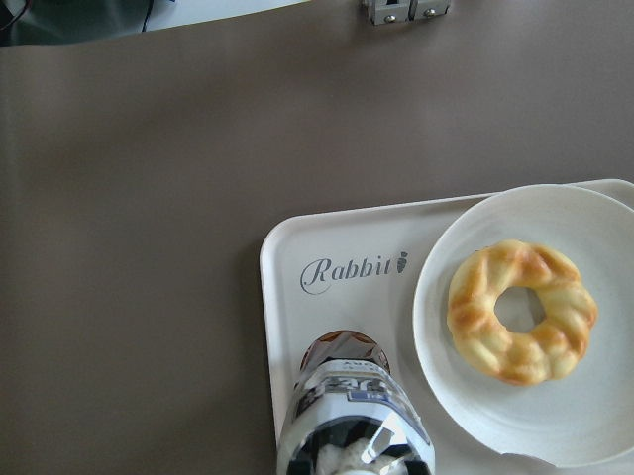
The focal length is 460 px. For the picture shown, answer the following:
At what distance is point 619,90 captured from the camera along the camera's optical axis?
1.210ft

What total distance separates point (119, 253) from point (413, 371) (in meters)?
0.259

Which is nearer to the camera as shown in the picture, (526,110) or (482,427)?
(482,427)

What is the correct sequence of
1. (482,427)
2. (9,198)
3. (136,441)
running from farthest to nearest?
(9,198), (136,441), (482,427)

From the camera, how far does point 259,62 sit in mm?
394

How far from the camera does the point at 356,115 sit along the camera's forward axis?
0.383m

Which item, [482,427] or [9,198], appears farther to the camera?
[9,198]

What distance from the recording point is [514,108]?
373mm

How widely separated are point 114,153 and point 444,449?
36.1 centimetres

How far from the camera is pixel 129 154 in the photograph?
0.393 meters

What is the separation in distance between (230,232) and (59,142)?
17.3cm

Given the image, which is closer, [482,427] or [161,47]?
[482,427]

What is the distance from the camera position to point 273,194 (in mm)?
380

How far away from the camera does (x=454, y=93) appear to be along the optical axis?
37.9 centimetres

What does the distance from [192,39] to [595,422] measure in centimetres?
44.5

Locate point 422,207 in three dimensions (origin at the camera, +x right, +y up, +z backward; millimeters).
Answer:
(83, 23, -365)

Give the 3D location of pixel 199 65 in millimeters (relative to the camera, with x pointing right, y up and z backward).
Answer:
(-103, 148, -398)

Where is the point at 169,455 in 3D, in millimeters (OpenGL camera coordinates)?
(-117, -174, -362)

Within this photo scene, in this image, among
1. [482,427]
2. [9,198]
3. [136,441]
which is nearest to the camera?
[482,427]

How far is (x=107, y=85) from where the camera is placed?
1.318ft

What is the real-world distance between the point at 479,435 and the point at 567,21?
0.338 meters

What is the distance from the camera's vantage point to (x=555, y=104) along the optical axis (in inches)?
14.62

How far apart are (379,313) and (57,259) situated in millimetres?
273
